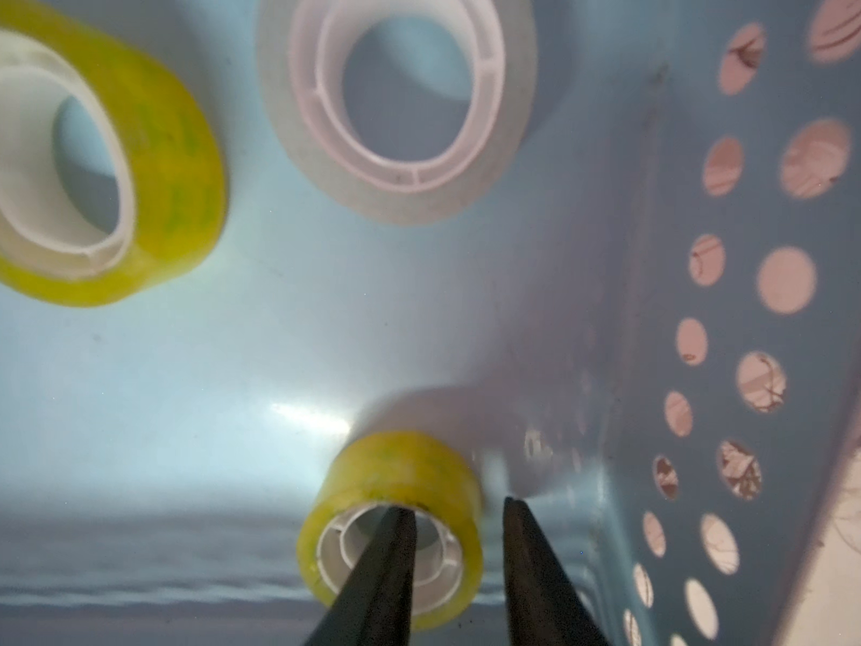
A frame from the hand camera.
Input: How deep is the yellow tape roll at pixel (x=42, y=70) relative to the fingertips, in the gripper's pointing direction?
Output: 0.9 cm ahead.
Input: what's the in-plane offset to the yellow tape roll at pixel (x=42, y=70) from the tool tip's line
Output: The move is 7.2 cm left and 9.5 cm up.
